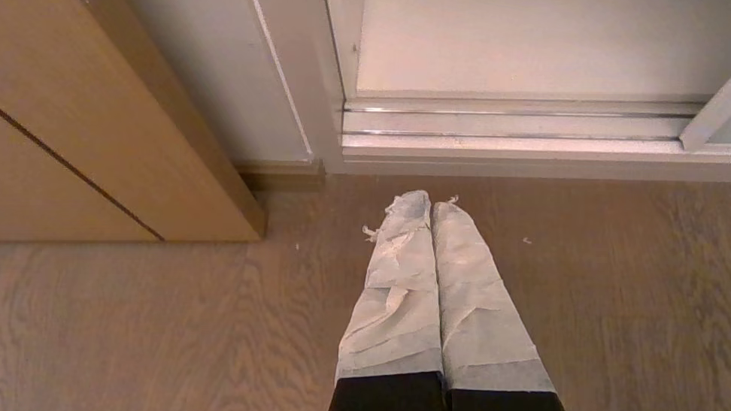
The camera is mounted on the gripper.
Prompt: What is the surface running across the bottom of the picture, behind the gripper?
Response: It is a brown floor with a wood-grain look.

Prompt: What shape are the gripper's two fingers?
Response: Long and tapered

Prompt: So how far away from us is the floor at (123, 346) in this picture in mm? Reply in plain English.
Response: The floor at (123, 346) lies at roughly 737 mm from the camera.

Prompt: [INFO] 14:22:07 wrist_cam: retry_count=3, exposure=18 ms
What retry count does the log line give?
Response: 3

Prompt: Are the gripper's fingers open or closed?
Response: Closed

